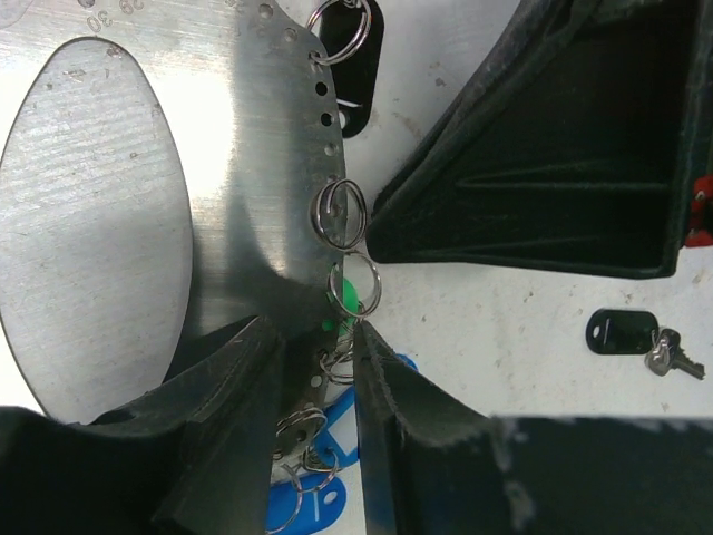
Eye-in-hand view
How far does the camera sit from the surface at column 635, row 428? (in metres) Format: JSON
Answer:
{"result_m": 0.033}
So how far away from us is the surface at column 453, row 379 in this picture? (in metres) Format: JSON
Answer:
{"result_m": 0.196}
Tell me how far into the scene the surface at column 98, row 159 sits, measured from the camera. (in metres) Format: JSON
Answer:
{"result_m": 0.130}
